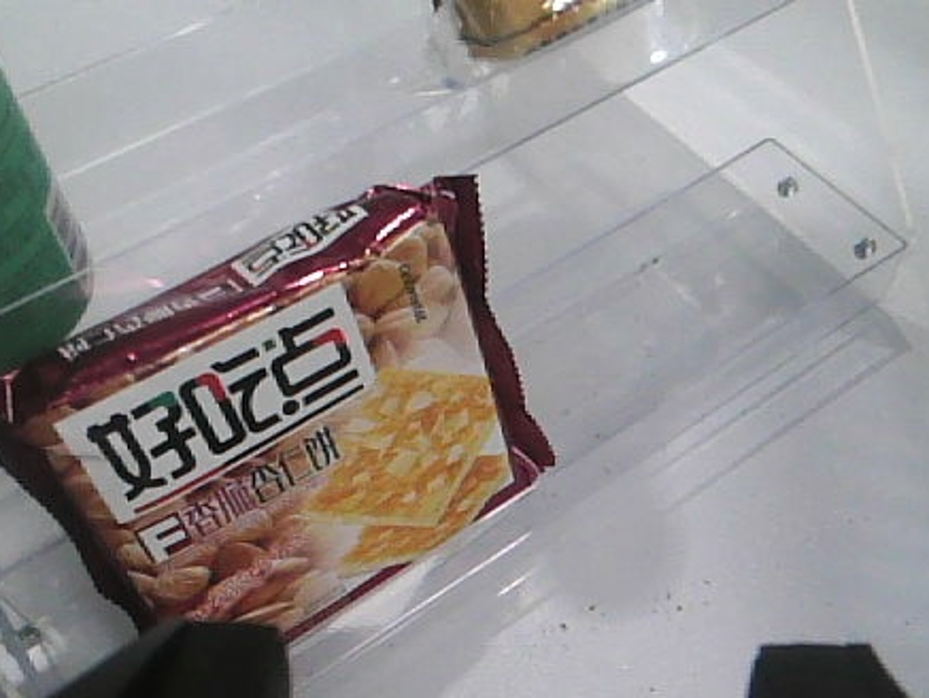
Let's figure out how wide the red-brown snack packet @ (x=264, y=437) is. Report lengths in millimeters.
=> about 136 mm
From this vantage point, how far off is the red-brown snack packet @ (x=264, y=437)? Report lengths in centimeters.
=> about 28.6 cm
